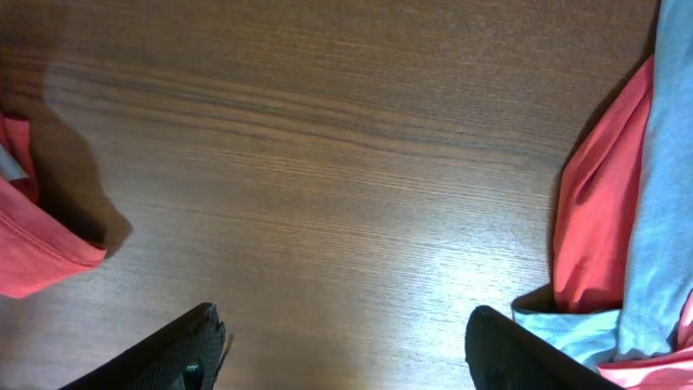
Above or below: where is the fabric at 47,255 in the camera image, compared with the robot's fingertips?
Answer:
Above
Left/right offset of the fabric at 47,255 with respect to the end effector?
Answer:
Left: 23.0 centimetres
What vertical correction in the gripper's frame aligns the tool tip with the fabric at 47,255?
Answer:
Down: 8.3 centimetres
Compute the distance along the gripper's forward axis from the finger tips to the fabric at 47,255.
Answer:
15.2 centimetres
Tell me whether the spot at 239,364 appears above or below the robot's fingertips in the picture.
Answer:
Below
